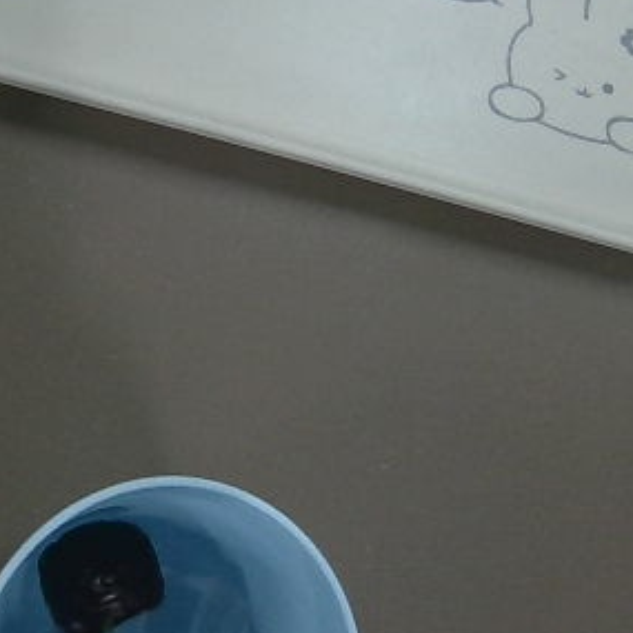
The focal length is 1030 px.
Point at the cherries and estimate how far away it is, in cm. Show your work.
Position in the image: (105, 580)
Opposite edges: (47, 603), (154, 549)
Apparent span = √((154 - 47)² + (603 - 549)²) = 120 px
Physical span ≈ 2.8 cm
Distance = focal length · physical span / apparent span = 1030 · 2.8 / 120 = 24.0 cm
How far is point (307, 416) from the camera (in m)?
0.293
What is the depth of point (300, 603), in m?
0.217
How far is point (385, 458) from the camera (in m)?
0.295
